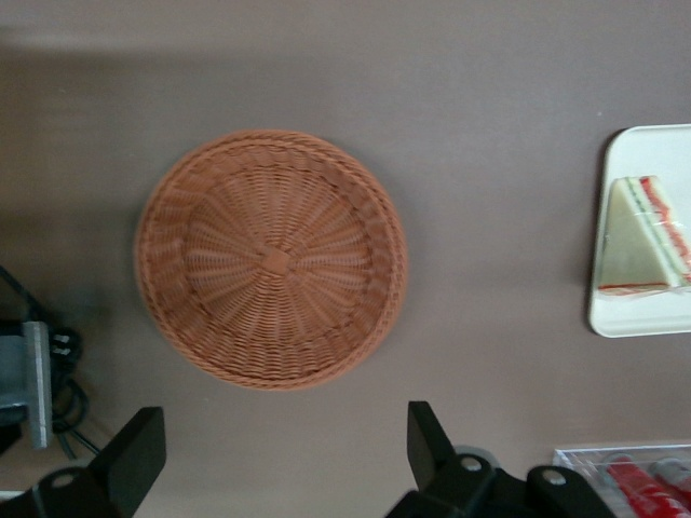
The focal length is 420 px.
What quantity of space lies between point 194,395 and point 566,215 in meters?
0.53

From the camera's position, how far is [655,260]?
452mm

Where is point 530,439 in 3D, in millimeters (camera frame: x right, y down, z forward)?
(260, 250, 594)

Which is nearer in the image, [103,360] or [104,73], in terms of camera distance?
[104,73]

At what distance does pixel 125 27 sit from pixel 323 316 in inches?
15.07

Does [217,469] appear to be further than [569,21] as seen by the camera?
Yes

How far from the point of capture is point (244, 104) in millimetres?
463

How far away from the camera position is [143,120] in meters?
0.46

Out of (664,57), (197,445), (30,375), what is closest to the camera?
(30,375)

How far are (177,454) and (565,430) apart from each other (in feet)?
1.78

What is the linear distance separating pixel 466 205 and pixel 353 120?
168 mm

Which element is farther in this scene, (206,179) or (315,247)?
(315,247)

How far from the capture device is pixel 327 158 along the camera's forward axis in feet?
1.40

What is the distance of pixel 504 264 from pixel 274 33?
1.247ft

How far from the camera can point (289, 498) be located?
0.60 meters

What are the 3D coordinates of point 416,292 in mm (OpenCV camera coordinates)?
(85, 36, 529)

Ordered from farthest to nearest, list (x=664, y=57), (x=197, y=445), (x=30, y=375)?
(x=197, y=445)
(x=664, y=57)
(x=30, y=375)

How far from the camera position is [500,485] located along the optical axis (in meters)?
0.10

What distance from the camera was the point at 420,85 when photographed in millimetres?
468

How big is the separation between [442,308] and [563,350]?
181mm

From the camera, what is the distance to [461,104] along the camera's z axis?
18.73 inches

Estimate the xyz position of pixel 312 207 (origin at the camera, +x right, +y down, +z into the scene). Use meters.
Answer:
(-0.041, -0.065, 0.478)

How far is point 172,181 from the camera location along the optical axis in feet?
1.40
